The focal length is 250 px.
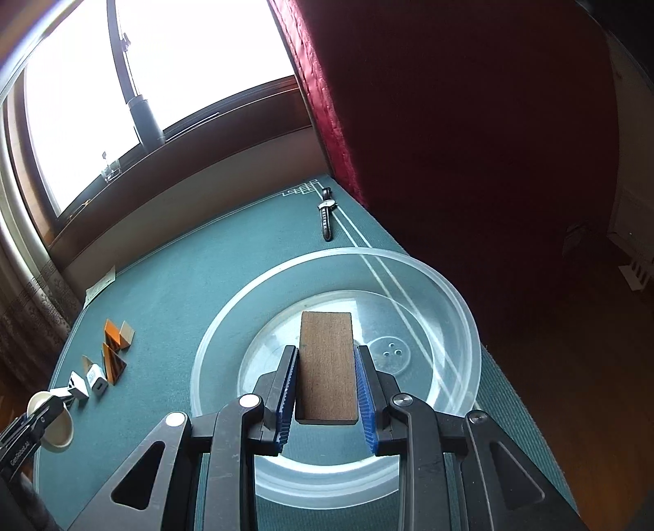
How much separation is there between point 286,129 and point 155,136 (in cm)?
36.9

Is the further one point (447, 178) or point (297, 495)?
point (447, 178)

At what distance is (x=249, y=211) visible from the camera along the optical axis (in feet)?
1.688

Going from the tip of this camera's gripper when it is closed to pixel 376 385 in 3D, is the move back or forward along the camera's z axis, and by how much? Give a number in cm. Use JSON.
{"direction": "back", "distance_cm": 4.2}

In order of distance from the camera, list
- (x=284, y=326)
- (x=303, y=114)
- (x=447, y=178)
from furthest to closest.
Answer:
(x=303, y=114) → (x=447, y=178) → (x=284, y=326)

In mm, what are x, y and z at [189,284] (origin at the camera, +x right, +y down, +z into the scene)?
(-221, -4, 358)

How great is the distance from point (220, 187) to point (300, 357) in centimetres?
59.5

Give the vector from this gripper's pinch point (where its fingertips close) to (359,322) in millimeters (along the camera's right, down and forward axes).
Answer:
(26, -5, 96)

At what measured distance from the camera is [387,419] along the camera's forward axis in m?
0.072

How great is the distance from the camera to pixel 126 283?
46.0 cm

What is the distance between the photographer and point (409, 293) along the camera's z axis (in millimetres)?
232

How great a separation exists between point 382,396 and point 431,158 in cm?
42.7

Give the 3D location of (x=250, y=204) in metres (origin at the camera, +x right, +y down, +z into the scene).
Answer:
(-0.181, -0.193, 0.545)

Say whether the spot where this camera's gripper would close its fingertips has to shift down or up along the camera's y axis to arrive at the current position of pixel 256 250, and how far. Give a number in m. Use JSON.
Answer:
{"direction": "up", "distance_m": 0.093}

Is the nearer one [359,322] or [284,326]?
[359,322]

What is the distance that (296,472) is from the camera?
13.7 centimetres

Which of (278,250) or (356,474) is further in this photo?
(278,250)

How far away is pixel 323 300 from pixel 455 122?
1.298 ft

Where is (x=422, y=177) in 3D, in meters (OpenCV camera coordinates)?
(0.165, -0.194, 0.394)

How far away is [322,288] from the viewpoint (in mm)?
266

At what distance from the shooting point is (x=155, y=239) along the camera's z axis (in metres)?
0.586

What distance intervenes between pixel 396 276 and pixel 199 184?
0.560 metres

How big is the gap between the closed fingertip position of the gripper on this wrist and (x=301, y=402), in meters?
0.034

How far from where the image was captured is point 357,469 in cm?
13.1

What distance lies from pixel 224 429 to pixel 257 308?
0.198 metres

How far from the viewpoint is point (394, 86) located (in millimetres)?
294

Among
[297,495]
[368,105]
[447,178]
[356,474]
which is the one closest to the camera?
[297,495]
